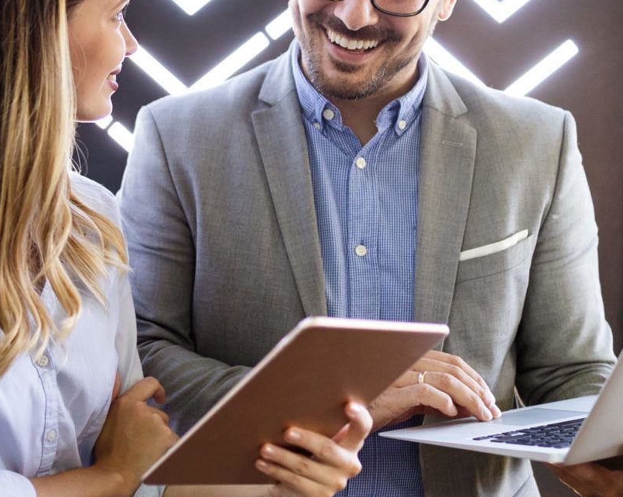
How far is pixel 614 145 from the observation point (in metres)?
2.46

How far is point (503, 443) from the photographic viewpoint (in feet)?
4.25

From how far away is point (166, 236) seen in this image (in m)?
1.73

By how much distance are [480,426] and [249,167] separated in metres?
0.56

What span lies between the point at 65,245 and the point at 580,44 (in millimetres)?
1508

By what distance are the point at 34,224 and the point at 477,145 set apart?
2.69 feet

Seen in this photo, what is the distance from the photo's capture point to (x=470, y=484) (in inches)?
65.8

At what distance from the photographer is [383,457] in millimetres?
1666

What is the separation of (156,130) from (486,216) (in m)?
0.56

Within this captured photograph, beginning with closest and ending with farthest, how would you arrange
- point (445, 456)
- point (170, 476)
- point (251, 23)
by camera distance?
point (170, 476), point (445, 456), point (251, 23)

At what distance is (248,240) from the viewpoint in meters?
1.70

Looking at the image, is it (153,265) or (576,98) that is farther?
(576,98)

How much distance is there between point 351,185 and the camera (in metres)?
1.75

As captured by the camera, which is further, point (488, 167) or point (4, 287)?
point (488, 167)

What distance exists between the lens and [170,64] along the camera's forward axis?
7.39ft

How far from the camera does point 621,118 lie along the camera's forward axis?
2464mm

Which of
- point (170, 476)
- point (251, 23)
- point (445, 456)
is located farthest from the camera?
point (251, 23)

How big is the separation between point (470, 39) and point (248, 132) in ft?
2.67

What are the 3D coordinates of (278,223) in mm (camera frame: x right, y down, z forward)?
(-52, -40, 1700)

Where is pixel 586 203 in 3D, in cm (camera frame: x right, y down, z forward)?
(47, -8, 189)

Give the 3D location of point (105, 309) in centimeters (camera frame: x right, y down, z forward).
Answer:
(-27, 8, 137)

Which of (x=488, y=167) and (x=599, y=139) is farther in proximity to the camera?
(x=599, y=139)

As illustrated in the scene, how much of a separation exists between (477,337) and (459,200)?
219 mm
